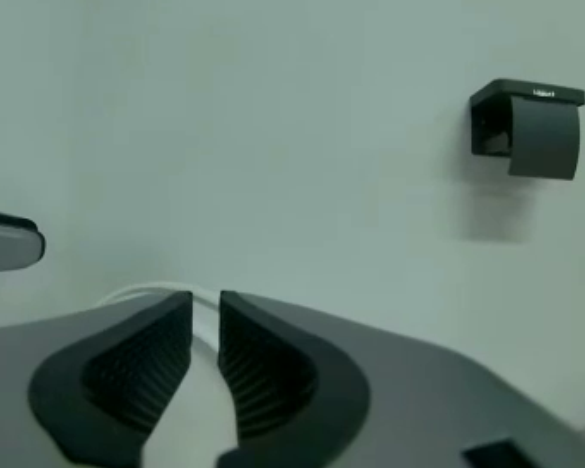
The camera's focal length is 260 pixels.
The distance between the lens and pixel (322, 289) is 52.5 centimeters.
The distance from pixel (257, 181) to pixel (238, 2) is 40.9 centimeters.
Relative to the camera, pixel (272, 54) sits at a depth of 44.0 centimeters.
Seen from the camera, pixel (257, 181) lies at a depth of 50.5 centimeters.
The vector from pixel (98, 169) to pixel (272, 54) has a length of 57.6 centimeters.
